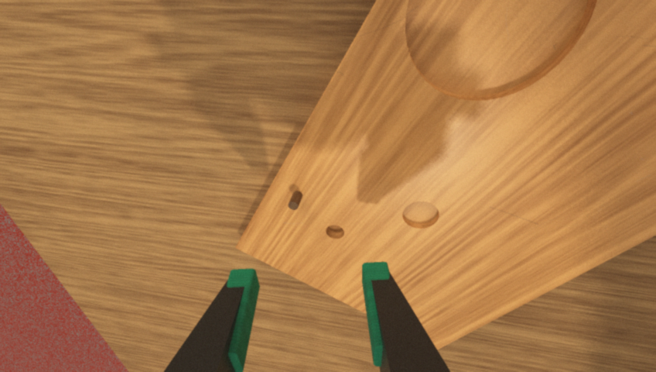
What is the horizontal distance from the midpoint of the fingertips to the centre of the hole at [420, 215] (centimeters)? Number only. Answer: 4
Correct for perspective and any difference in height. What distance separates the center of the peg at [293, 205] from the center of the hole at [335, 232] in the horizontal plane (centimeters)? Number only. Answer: 3
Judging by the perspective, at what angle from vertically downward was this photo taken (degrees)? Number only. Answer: 36
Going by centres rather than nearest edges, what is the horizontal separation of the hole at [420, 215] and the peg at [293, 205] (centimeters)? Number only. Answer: 6
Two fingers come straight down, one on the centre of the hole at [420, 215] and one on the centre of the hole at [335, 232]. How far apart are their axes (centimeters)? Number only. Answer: 4
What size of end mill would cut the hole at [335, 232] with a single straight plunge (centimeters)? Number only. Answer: 1
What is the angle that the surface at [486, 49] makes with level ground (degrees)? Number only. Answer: 0
